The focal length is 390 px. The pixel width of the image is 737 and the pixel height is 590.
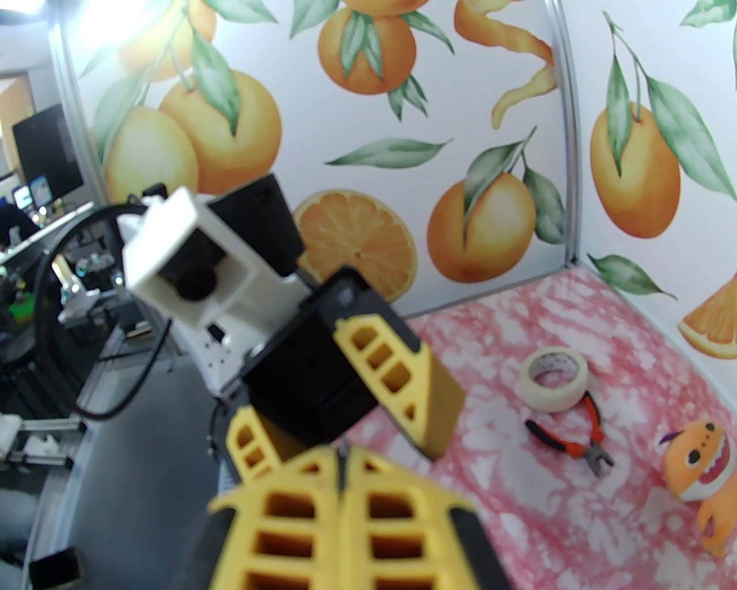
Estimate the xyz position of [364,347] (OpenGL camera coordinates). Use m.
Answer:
(0.008, -0.027, -0.153)

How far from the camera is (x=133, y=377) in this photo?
2.652 feet

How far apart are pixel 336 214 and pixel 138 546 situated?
719 mm

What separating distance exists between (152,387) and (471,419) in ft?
2.208

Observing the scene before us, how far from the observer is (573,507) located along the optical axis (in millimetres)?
351

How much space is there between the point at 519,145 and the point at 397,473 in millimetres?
819

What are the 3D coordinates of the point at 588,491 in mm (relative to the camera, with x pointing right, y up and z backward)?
(320, -280, -362)

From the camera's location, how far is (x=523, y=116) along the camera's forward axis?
0.697 metres

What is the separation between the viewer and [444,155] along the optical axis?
72.3 centimetres

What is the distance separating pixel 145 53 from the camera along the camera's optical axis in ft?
1.805

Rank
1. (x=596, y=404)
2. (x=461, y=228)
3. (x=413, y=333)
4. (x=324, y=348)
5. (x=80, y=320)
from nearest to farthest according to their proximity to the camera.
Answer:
(x=413, y=333)
(x=324, y=348)
(x=596, y=404)
(x=461, y=228)
(x=80, y=320)

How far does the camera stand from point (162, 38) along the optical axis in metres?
0.543

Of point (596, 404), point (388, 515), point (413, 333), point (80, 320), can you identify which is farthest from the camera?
point (80, 320)

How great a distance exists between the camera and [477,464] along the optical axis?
46.3 cm

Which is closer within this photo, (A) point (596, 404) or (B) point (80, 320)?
(A) point (596, 404)

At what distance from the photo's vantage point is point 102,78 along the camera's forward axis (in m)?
0.553

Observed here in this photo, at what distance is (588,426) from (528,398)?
11.2 cm

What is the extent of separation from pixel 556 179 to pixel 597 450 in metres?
0.620

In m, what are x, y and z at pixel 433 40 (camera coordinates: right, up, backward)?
(0.166, 0.453, -0.608)

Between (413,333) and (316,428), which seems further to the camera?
(316,428)

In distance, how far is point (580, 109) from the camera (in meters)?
0.662

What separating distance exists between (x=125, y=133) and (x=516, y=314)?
2.816 feet
